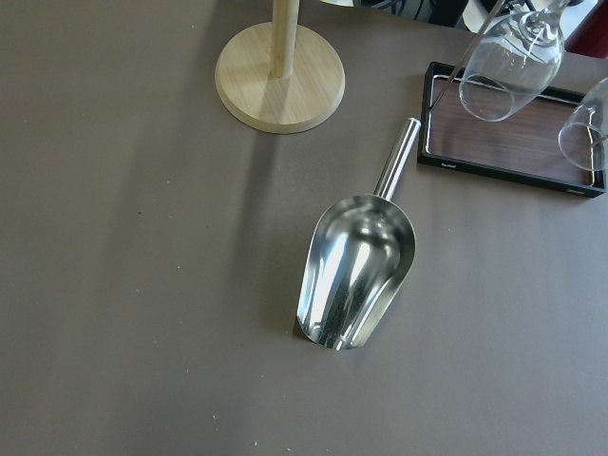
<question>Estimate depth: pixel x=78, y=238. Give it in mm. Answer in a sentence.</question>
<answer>The estimated depth of pixel x=78, y=238 from the camera is 426 millimetres.</answer>
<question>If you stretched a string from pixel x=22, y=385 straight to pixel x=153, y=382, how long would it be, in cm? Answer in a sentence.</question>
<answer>The distance from pixel x=22, y=385 to pixel x=153, y=382 is 11.0 centimetres.</answer>
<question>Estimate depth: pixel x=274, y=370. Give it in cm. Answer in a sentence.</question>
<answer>The estimated depth of pixel x=274, y=370 from the camera is 40.1 centimetres.</answer>
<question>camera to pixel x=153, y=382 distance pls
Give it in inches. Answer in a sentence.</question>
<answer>From the viewpoint of this photo, pixel x=153, y=382 is 15.3 inches away.</answer>
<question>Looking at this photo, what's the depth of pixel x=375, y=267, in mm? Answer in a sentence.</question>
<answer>From the viewpoint of this photo, pixel x=375, y=267 is 422 millimetres away.</answer>
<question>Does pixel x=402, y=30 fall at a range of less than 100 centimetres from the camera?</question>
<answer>Yes.</answer>
